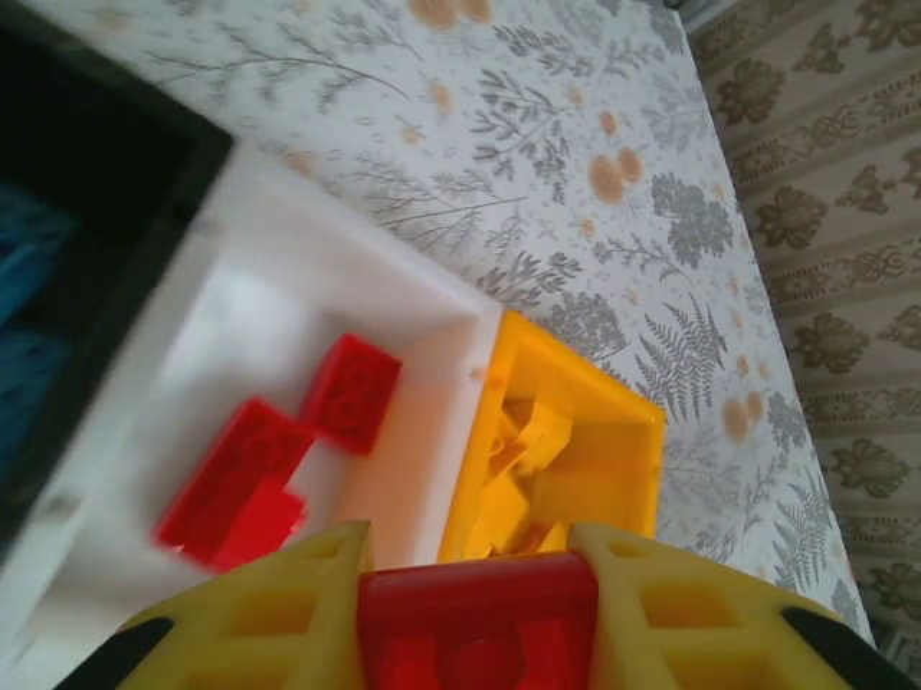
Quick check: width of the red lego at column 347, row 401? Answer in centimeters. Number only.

3.5

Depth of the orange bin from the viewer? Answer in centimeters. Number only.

32.8

